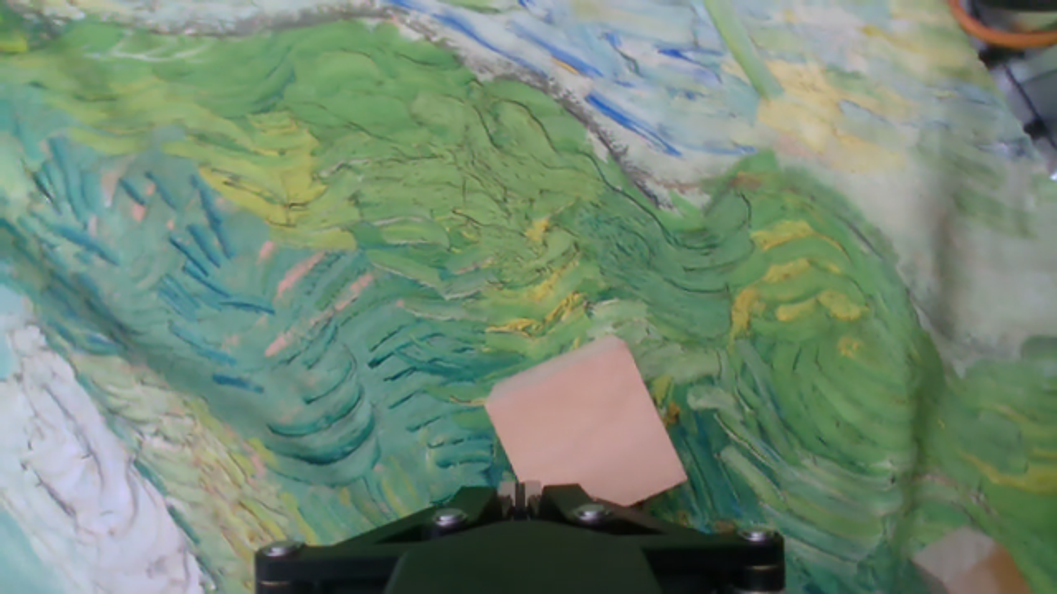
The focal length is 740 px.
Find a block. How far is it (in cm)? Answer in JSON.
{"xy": [578, 423], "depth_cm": 29.0}
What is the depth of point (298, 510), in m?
0.348
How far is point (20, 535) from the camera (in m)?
0.348
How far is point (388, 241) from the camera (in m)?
0.347
